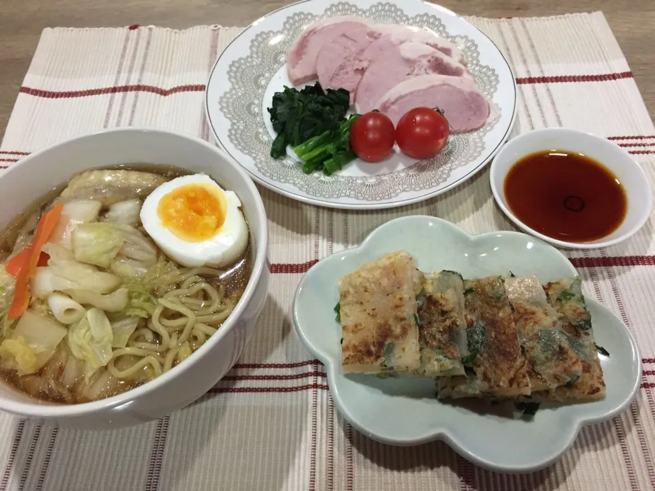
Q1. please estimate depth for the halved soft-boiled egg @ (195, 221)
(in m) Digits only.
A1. 0.294

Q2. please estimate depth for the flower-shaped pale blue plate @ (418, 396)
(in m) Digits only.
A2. 0.300

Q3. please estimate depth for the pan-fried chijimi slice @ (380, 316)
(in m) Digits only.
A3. 0.298

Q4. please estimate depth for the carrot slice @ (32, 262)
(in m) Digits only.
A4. 0.267

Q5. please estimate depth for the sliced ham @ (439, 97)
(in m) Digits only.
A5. 0.418

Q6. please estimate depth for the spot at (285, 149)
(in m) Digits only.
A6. 0.403

